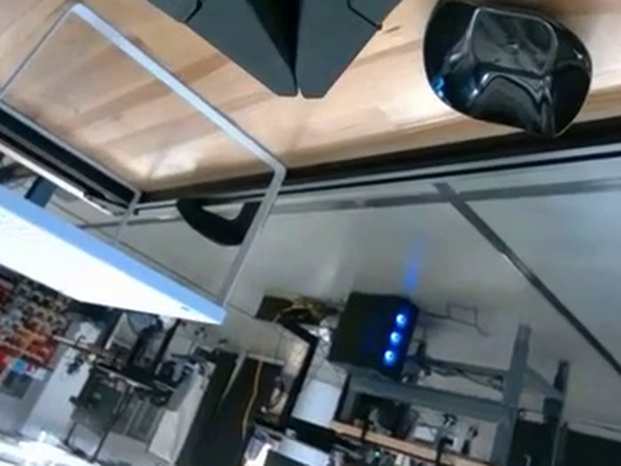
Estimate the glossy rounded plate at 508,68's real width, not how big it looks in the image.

3.4 in

